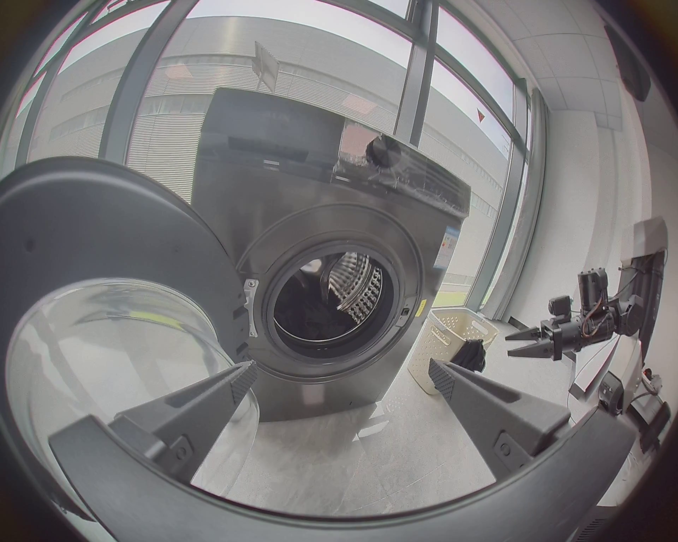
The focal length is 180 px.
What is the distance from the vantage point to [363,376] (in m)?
0.515

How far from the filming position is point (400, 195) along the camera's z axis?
0.320 m

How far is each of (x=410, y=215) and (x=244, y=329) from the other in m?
0.373

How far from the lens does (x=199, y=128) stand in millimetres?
179

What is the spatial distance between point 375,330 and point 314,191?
0.375 m

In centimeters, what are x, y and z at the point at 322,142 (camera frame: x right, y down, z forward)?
(-2.3, -19.2, 23.8)

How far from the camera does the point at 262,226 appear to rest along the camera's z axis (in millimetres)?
268

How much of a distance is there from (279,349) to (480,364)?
0.737 m

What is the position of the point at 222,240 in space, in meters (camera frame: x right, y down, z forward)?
(-0.179, -0.047, 0.253)

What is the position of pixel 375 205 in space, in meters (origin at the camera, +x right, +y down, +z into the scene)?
(0.067, -0.117, 0.316)

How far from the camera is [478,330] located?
2.680ft

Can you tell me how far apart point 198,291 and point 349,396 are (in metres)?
0.576

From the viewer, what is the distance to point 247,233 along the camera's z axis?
264mm

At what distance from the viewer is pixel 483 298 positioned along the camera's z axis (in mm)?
1672

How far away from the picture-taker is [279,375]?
0.406m

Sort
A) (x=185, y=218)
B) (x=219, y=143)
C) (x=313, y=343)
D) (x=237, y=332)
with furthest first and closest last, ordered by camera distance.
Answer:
(x=313, y=343), (x=237, y=332), (x=219, y=143), (x=185, y=218)

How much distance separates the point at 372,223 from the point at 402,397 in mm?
771

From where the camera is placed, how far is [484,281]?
159.8 centimetres

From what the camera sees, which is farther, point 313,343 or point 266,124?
point 313,343

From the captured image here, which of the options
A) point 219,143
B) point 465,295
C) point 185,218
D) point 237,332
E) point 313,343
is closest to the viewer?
point 185,218

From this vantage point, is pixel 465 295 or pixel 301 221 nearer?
pixel 301 221

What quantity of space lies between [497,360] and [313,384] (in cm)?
147.0

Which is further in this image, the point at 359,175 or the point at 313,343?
the point at 313,343
